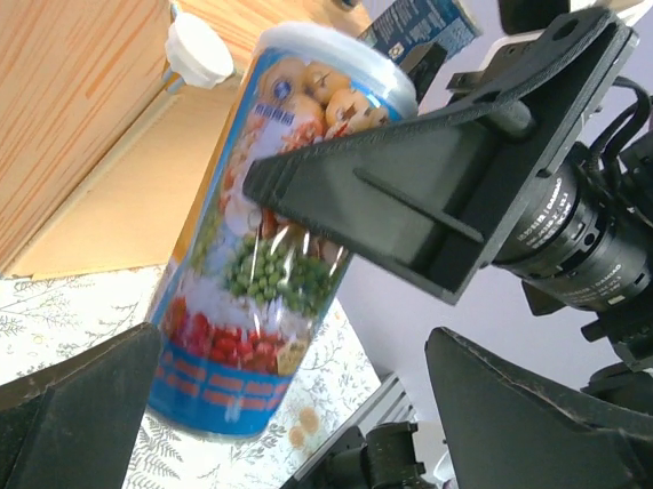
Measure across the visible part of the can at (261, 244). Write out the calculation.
Physical size ≈ 14.2 cm
Edges: (180, 424), (354, 40)
Size in the image = √((354 - 180)² + (424 - 40)²) = 422 px
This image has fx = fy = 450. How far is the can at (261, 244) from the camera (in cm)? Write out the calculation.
Distance = focal length × physical size / size in the image = 450 × 14.2 / 422 = 15.1 cm
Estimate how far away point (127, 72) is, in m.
0.26
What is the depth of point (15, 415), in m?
0.08
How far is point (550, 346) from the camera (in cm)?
72.1
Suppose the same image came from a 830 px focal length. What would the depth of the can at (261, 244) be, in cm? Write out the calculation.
Distance = focal length × physical size / size in the image = 830 × 14.2 / 422 = 27.9 cm
